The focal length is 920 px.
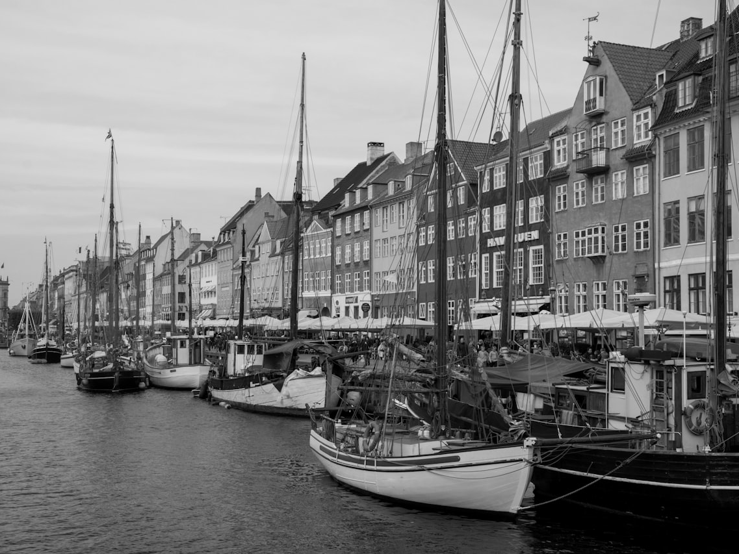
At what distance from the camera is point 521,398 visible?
30.3 meters

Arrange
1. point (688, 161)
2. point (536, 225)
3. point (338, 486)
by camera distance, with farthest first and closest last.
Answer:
point (536, 225) → point (688, 161) → point (338, 486)

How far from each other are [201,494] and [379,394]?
271 inches

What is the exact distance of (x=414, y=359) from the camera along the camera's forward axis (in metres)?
29.8

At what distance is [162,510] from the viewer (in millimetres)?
25992

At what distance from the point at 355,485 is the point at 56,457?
14.0 m

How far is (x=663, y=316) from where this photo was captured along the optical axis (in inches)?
1297

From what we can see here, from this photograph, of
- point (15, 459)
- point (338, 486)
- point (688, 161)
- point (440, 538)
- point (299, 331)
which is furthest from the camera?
point (299, 331)

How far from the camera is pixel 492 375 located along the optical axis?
30.0m

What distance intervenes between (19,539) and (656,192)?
37311 mm

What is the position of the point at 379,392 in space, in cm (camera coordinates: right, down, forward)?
(35, 385, 3074)

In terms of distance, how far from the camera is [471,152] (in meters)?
74.6

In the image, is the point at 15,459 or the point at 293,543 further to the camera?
the point at 15,459

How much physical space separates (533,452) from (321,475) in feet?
32.6

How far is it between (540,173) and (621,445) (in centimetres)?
3864

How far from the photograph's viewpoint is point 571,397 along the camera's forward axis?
26903 mm

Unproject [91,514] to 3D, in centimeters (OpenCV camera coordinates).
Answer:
(-777, 664, 2567)

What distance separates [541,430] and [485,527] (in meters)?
4.28

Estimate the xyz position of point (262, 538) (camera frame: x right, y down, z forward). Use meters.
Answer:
(-2.67, 6.50, 22.92)

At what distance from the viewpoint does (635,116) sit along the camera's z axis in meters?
51.2

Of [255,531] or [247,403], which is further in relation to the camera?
[247,403]

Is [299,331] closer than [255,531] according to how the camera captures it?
No

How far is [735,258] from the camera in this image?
43371mm
